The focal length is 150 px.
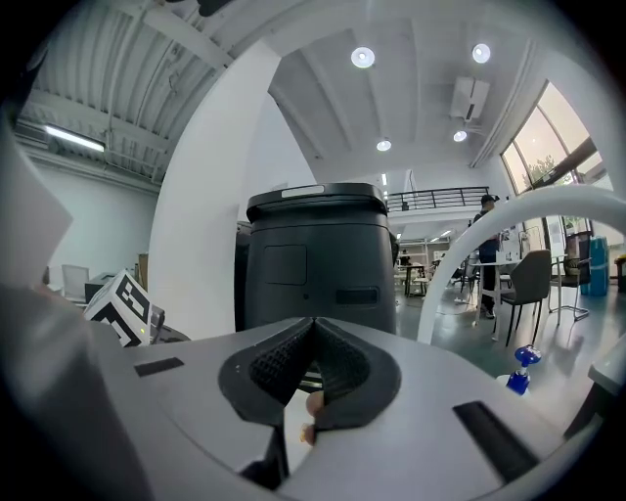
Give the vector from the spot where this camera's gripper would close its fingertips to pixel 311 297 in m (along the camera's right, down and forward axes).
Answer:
(0.000, 0.098, 0.320)

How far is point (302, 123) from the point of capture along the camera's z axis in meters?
4.05

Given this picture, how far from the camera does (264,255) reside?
493 millimetres

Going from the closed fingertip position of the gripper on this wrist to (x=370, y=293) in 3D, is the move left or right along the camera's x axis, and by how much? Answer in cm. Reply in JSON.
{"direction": "right", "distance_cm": 17.1}

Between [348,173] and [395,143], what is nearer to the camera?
[395,143]

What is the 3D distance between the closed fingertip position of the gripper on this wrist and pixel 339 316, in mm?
340

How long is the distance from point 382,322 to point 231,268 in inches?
20.12

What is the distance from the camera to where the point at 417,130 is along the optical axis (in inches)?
141.52

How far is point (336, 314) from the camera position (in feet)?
1.32

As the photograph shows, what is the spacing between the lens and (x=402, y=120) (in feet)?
11.27

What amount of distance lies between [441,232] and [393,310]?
261.72 inches

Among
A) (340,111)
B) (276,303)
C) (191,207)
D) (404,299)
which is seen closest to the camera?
(191,207)

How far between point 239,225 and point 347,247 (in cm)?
70.5

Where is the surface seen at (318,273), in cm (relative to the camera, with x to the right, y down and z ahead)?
(1.3, 7.8, 43.3)

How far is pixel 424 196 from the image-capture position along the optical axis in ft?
14.41

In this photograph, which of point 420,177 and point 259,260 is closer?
point 259,260

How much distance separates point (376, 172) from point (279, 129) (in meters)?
4.31

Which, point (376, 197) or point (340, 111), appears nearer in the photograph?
point (376, 197)

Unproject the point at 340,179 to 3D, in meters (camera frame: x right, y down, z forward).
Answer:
(1.117, -2.819, 5.786)

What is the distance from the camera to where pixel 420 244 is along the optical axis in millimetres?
5338

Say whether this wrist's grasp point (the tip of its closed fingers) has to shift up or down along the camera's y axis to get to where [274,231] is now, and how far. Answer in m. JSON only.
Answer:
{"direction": "up", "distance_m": 0.107}

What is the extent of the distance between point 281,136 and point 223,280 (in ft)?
9.09

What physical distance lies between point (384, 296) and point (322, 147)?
238.44 inches

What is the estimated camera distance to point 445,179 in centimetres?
390.9

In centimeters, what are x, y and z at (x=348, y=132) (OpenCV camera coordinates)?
(119.9, -396.6, 429.5)

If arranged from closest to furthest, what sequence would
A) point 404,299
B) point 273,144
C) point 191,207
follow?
point 191,207 → point 273,144 → point 404,299

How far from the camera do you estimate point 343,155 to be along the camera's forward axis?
532.9 centimetres
